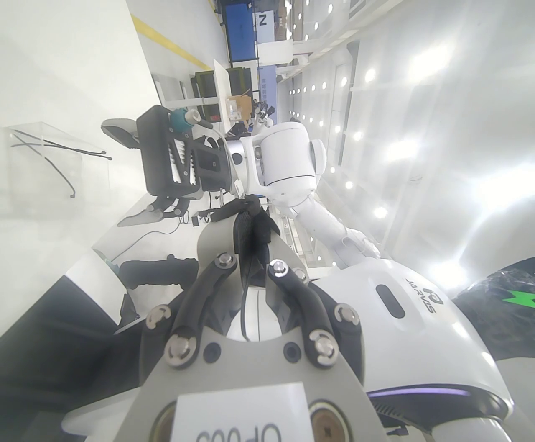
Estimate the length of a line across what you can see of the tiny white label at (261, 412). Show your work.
True span ≈ 3.4 cm
Edge pixels: (175, 412), (308, 412)
Span in the image = 308 − 175 = 133 px
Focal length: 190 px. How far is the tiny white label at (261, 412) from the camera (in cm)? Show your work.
Depth = focal length × true span ÷ span in the image = 190 × 3.4 ÷ 133 = 4.9 cm
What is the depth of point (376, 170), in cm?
471.1
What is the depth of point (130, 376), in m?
0.536
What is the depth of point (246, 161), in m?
0.241
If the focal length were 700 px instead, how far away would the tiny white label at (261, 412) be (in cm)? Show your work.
Depth = focal length × true span ÷ span in the image = 700 × 3.4 ÷ 133 = 17.9 cm
